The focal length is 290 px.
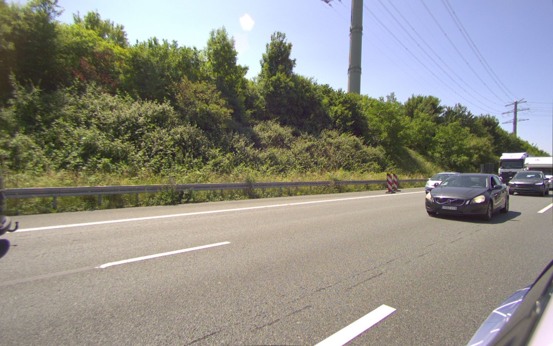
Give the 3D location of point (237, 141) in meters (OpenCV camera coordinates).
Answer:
(-2.58, -1.98, 21.08)

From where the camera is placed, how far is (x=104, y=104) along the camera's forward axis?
55.8 feet

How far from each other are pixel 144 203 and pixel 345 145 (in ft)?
65.2

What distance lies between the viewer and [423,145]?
4755 cm

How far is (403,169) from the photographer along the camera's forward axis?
107ft

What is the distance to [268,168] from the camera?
68.2ft

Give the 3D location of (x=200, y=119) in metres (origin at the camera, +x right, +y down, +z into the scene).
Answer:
(-5.06, -3.41, 20.08)

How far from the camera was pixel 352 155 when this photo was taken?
92.2 ft

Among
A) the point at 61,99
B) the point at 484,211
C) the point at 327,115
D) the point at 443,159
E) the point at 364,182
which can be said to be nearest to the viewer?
the point at 484,211

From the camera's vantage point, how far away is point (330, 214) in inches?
380

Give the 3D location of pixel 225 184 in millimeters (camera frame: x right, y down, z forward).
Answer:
(-2380, 736, 14383)

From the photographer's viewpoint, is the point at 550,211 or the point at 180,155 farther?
the point at 180,155

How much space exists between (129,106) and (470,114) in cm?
7514

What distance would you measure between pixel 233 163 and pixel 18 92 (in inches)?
463

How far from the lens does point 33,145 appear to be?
11.8 metres

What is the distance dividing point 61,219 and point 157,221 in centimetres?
278

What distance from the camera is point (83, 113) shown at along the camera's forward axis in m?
15.9

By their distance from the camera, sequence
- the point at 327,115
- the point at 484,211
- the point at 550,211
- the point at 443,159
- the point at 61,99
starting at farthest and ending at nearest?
1. the point at 443,159
2. the point at 327,115
3. the point at 61,99
4. the point at 550,211
5. the point at 484,211

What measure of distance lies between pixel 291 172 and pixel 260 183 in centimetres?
460

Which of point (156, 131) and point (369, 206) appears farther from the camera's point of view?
point (156, 131)

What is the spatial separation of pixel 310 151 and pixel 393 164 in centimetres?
1219

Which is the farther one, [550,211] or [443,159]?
[443,159]

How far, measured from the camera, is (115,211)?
32.6 feet
